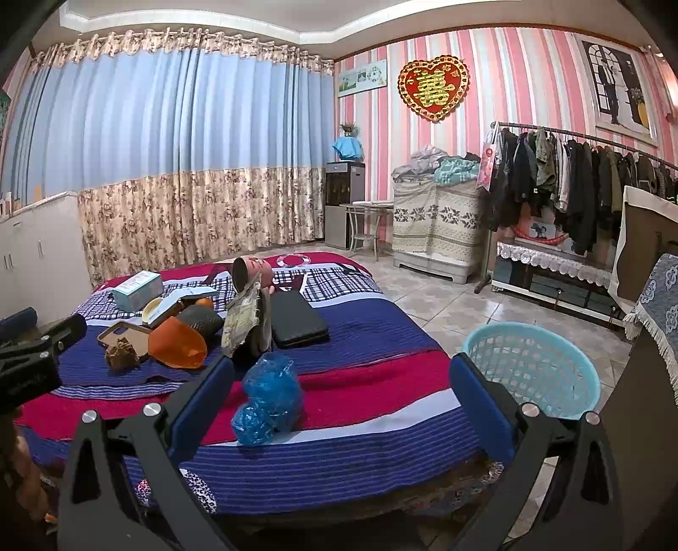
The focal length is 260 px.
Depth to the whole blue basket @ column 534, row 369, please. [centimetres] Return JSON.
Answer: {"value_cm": 38}
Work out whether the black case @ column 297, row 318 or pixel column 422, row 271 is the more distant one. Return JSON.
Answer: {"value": "pixel column 422, row 271"}
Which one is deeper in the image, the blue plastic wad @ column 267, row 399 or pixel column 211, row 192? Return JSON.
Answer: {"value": "pixel column 211, row 192"}
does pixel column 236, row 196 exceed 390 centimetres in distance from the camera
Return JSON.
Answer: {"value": false}
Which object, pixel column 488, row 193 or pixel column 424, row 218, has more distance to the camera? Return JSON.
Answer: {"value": "pixel column 424, row 218"}
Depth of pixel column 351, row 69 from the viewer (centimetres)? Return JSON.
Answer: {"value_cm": 259}
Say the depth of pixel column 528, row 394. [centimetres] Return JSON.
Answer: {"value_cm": 38}
